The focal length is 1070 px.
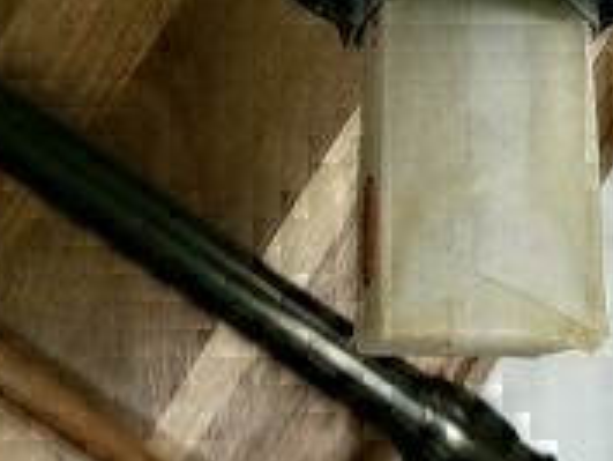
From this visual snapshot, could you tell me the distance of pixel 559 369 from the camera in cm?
40.5

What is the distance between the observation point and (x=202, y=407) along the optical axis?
0.369 meters

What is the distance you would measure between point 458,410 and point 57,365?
140 millimetres

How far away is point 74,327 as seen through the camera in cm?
36.6

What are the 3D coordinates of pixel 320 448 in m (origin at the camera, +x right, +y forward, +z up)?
(0.005, 0.373, -0.076)

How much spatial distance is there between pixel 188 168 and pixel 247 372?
2.95 inches

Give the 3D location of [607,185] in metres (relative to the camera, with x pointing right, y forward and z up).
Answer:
(0.115, 0.417, 0.017)

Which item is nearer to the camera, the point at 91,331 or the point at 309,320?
the point at 309,320

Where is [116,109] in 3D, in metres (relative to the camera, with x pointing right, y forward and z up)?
(-0.067, 0.375, 0.043)

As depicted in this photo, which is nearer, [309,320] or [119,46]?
[309,320]

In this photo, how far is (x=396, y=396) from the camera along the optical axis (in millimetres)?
311

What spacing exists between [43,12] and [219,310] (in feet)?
0.442

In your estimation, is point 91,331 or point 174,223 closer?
point 174,223

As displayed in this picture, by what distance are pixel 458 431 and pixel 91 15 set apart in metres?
0.192

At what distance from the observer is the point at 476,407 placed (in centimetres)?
31.5

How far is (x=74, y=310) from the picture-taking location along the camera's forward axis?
1.202 feet

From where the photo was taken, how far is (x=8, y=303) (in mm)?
364

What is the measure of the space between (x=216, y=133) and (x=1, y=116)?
9.2cm

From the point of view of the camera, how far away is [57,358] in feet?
1.194

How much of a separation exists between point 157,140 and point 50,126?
0.229 ft

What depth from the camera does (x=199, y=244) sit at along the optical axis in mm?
314
